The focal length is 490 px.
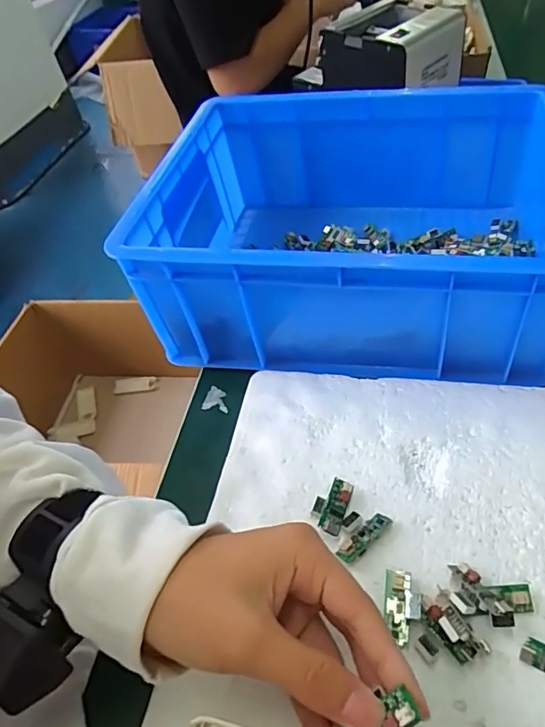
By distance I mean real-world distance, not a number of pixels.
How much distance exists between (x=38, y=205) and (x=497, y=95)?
2.143 meters

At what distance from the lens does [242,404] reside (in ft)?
1.315

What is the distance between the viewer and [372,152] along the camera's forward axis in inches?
19.66

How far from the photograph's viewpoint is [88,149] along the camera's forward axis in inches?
95.03

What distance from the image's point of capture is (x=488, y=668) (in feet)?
0.822

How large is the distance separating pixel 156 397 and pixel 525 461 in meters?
1.108

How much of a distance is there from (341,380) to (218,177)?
0.265 m

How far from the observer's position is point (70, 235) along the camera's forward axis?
2.222m

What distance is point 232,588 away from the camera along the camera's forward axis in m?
0.222

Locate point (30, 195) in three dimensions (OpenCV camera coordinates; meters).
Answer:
(-0.980, -0.698, 2.160)

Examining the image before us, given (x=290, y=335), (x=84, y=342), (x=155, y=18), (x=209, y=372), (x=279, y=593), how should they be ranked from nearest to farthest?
(x=279, y=593)
(x=290, y=335)
(x=209, y=372)
(x=155, y=18)
(x=84, y=342)

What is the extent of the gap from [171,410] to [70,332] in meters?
0.306

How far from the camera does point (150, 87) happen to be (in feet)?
4.078

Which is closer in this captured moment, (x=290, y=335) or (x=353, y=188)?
(x=290, y=335)

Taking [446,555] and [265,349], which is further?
[265,349]

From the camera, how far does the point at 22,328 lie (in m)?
1.203

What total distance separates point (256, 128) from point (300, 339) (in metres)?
0.256

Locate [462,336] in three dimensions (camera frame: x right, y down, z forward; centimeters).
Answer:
(14.4, -2.0, 35.2)

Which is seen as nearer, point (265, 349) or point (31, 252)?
point (265, 349)

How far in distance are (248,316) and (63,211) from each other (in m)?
2.117

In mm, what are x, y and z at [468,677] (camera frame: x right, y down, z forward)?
(105, 166, 250)

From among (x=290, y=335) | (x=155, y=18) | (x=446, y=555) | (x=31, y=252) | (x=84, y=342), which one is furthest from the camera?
(x=31, y=252)

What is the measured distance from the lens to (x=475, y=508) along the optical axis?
1.006 ft
